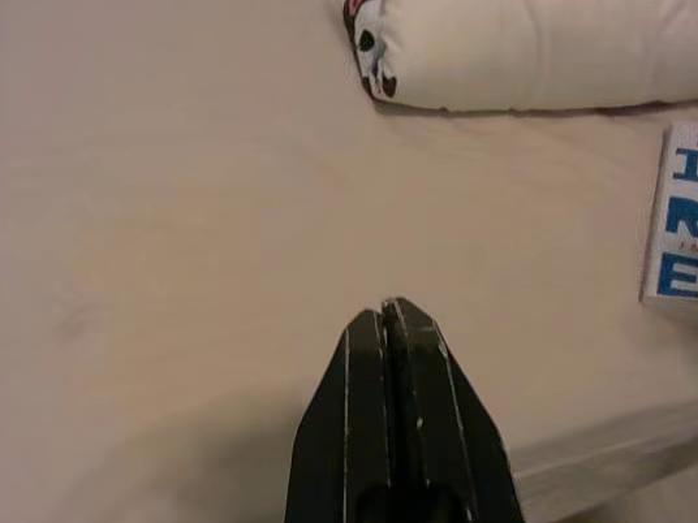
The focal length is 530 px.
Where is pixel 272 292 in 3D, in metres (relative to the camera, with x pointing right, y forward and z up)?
(-0.050, 0.349, -0.020)

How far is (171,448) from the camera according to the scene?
298mm

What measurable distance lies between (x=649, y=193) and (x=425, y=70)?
20.3 cm

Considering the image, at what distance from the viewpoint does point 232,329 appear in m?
0.334

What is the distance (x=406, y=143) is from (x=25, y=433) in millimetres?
321

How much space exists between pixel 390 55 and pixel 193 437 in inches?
11.65

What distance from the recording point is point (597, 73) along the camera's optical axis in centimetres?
42.8

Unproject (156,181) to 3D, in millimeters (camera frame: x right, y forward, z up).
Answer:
(-140, 390, 58)

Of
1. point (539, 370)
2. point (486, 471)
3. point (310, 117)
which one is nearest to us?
point (486, 471)

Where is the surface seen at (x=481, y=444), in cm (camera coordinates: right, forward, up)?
(1.8, 7.1, -2.5)

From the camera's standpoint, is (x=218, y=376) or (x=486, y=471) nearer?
(x=486, y=471)

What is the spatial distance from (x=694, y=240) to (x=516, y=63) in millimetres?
188

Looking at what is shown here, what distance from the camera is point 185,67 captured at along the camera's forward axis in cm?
45.5

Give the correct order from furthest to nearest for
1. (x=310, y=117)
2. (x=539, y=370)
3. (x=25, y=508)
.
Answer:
(x=310, y=117) > (x=539, y=370) > (x=25, y=508)

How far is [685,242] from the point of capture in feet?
1.300

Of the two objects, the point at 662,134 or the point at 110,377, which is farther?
the point at 662,134

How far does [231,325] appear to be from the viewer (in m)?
0.335

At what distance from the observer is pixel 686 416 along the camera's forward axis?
1.179ft

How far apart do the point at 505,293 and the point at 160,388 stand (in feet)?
0.758

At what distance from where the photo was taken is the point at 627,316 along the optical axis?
14.45 inches

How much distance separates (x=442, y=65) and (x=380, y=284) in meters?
0.174

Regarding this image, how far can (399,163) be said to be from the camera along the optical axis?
1.350ft

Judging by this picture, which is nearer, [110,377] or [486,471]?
[486,471]
